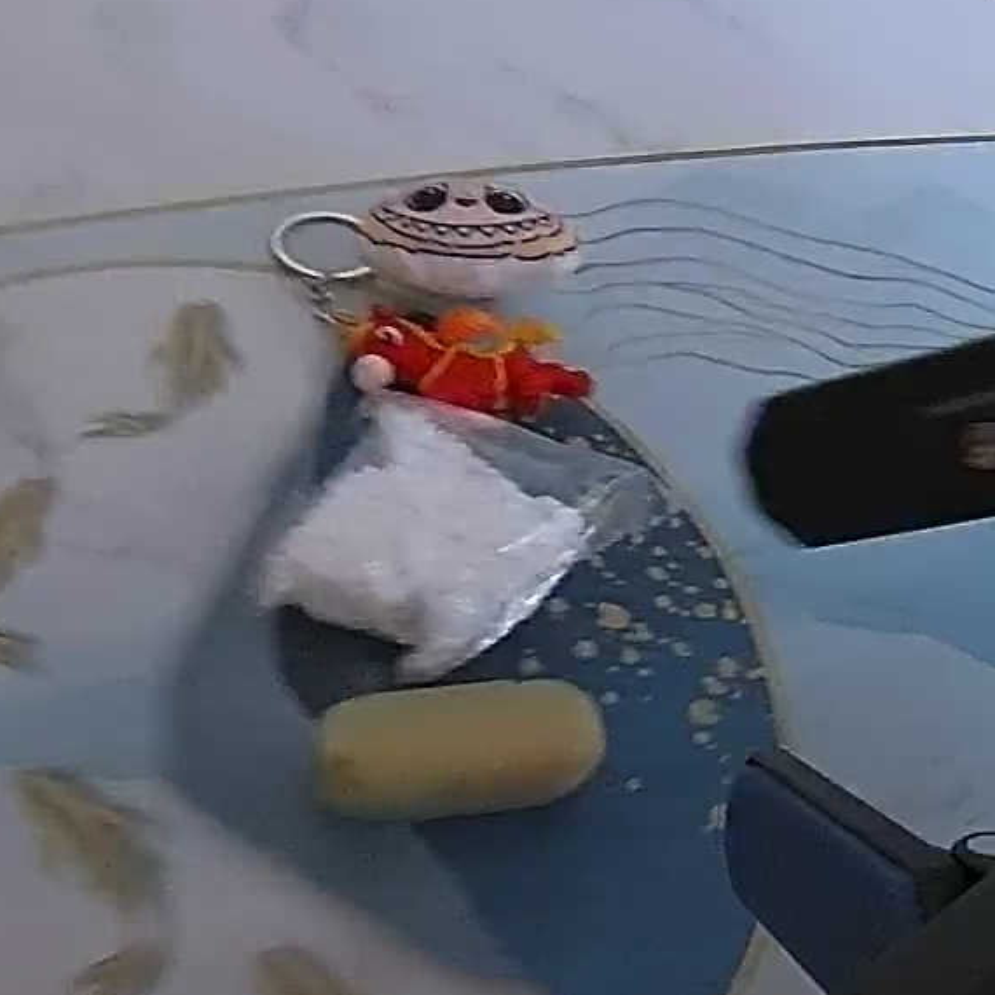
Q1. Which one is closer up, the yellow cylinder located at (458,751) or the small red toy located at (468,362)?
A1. yellow cylinder

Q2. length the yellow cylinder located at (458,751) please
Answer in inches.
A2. 2.1

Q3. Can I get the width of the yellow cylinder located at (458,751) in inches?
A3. 1.0

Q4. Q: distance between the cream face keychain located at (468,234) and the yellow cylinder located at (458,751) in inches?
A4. 5.1

